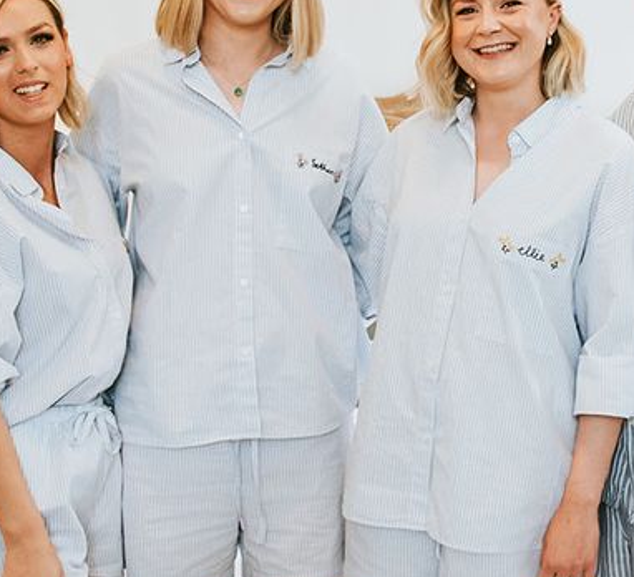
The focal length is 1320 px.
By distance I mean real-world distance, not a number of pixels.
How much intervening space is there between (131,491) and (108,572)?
118 millimetres

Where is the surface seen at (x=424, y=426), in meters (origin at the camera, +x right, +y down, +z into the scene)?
(0.15, 0.19, 1.84)

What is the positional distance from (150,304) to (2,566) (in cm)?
42

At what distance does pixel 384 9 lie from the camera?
4.56m

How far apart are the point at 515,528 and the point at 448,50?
688 mm

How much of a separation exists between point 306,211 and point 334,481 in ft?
1.36

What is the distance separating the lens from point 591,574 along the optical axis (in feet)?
5.91

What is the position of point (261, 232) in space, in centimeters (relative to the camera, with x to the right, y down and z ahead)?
(-8, -8, 196)

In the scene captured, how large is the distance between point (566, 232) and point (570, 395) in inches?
9.0

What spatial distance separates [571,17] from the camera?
448 cm

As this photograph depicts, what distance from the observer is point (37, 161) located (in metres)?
1.92

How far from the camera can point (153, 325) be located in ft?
6.45

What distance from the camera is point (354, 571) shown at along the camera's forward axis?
1915mm

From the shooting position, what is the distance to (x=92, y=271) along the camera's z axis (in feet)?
6.14

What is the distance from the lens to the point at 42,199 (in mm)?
1880

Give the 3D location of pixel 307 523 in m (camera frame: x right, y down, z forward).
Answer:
(-0.01, 0.35, 1.99)

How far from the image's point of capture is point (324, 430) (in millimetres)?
1996

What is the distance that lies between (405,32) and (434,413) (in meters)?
2.94
